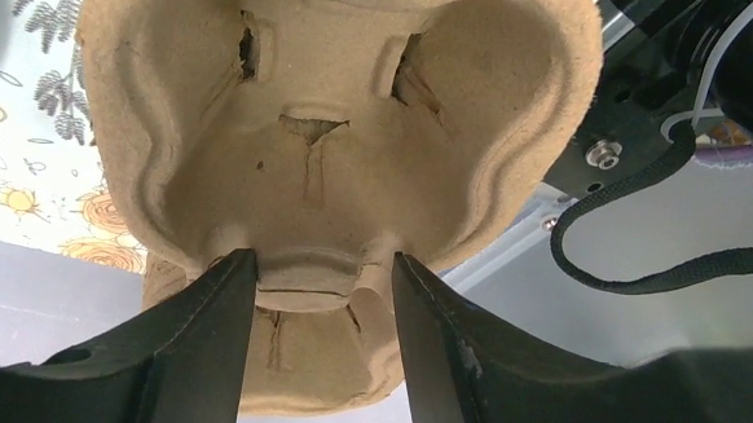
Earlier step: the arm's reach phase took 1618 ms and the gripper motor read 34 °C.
Q: Ignoring left-right and up-down, how far ahead of the fingers along the approach axis is the pulp cup carrier near (x=339, y=145), in mm? Number only.
A: 35
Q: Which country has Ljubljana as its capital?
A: Slovenia
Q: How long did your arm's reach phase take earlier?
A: The reach phase took 1618 ms.
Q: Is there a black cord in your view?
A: Yes
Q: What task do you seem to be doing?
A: Gripping a molded pulp carrier
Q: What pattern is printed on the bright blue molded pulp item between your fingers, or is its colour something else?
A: Brown
